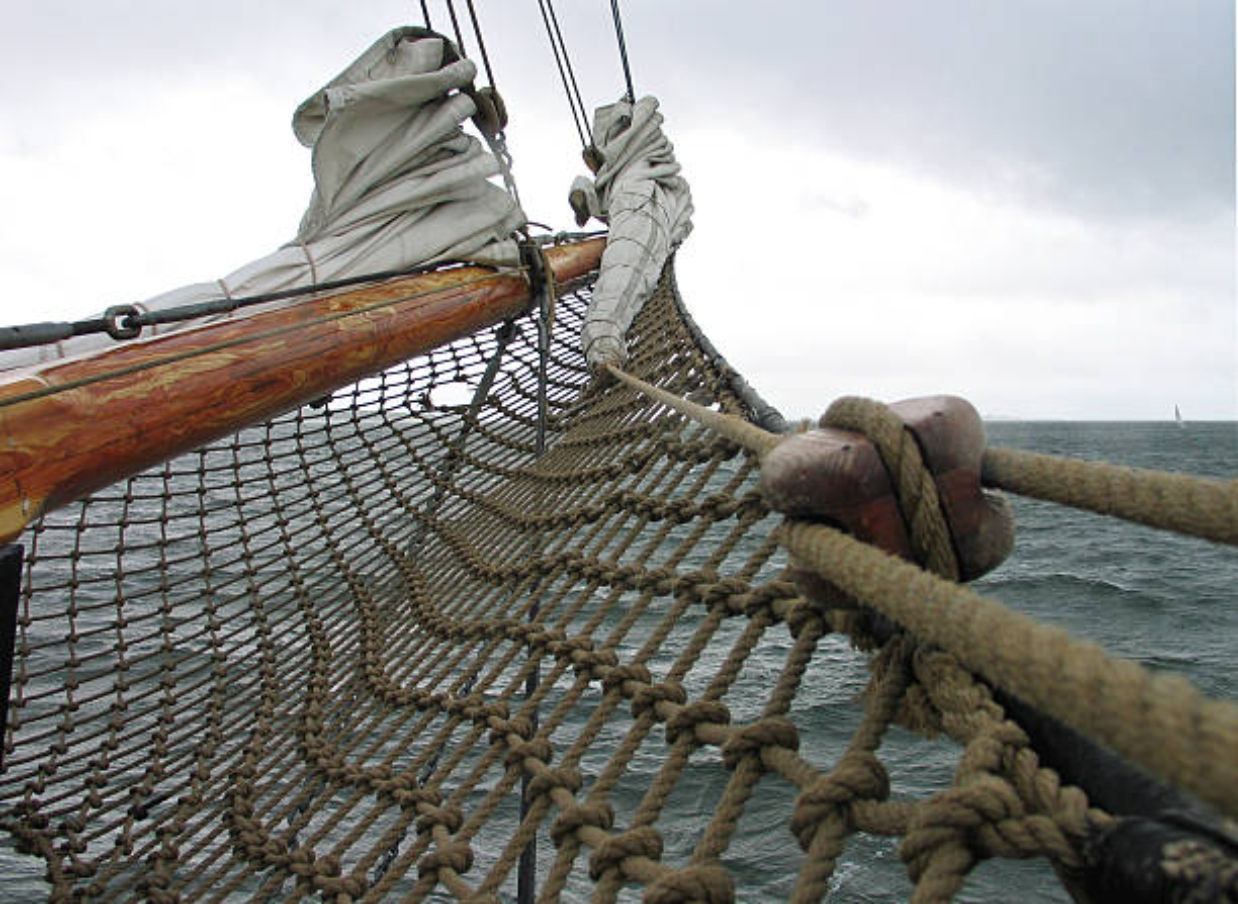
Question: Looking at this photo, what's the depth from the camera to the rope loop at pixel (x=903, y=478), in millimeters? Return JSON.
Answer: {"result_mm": 636}

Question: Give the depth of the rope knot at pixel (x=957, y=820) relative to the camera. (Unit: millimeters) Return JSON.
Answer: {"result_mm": 541}

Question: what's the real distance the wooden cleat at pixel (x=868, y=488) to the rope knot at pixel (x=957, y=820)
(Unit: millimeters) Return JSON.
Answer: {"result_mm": 187}

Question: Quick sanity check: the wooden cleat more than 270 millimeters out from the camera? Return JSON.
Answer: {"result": true}

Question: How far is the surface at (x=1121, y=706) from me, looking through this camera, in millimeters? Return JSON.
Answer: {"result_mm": 413}

